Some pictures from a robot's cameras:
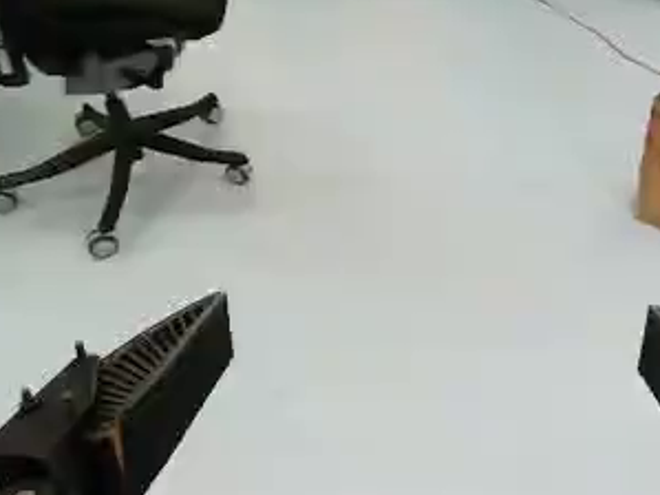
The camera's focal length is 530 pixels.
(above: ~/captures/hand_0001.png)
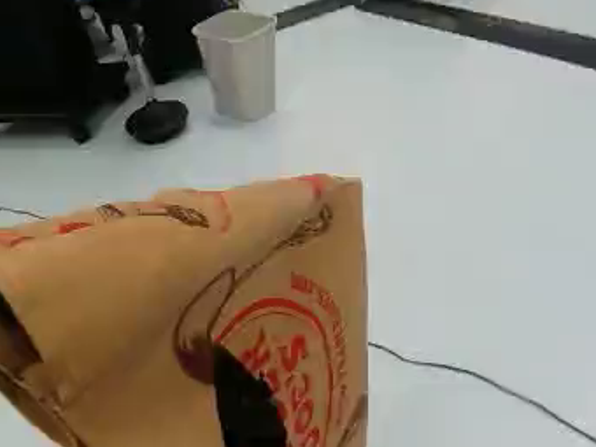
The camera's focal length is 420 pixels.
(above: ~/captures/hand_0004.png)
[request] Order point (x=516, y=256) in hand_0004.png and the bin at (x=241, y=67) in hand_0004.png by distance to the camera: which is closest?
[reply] point (x=516, y=256) in hand_0004.png
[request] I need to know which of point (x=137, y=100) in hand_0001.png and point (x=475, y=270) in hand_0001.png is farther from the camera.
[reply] point (x=137, y=100) in hand_0001.png
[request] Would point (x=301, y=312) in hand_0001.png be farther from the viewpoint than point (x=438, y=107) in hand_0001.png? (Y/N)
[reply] N
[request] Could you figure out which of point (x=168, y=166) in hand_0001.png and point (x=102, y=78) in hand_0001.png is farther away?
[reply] point (x=168, y=166) in hand_0001.png
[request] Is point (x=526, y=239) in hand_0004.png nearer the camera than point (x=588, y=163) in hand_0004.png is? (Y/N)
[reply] Y
